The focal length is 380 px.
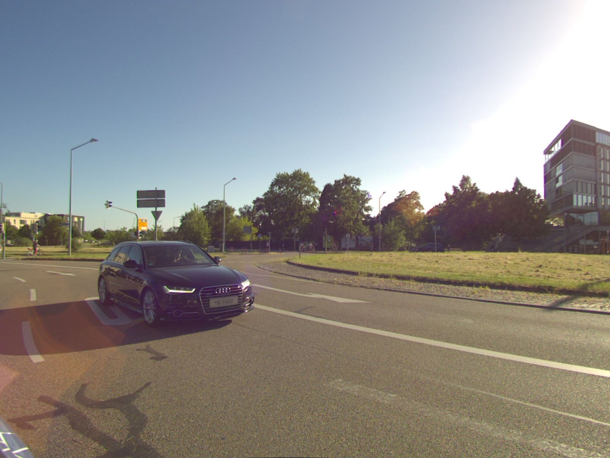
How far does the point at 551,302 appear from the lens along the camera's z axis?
843 centimetres

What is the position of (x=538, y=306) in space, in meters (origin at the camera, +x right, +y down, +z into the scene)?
(4.93, 1.60, 8.26)

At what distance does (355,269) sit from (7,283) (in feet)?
45.2

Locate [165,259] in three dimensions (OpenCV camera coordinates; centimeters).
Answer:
(-328, 69, 884)

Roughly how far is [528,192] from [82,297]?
224 feet

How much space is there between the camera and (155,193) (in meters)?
26.2

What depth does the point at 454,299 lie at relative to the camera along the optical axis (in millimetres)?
9312

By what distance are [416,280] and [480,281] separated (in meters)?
1.89

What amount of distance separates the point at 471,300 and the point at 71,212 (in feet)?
115

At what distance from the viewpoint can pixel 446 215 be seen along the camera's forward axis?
6674cm

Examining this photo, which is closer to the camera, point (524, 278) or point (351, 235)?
point (524, 278)

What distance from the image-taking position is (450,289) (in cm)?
1048

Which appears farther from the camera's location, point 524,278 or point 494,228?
point 494,228

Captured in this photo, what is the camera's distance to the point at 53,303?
898 cm

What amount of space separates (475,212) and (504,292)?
58572mm

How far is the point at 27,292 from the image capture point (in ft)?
37.1

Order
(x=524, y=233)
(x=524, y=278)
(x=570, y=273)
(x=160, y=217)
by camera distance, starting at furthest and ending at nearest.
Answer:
(x=524, y=233) > (x=160, y=217) > (x=570, y=273) > (x=524, y=278)

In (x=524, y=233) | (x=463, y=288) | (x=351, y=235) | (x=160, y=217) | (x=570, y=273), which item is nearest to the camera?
(x=463, y=288)

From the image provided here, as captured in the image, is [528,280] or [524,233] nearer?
[528,280]

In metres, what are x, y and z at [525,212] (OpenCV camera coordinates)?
(35.38, -2.55, 62.54)

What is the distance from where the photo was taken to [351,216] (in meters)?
75.9

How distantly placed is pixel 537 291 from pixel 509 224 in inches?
2321

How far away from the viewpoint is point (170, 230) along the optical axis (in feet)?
187
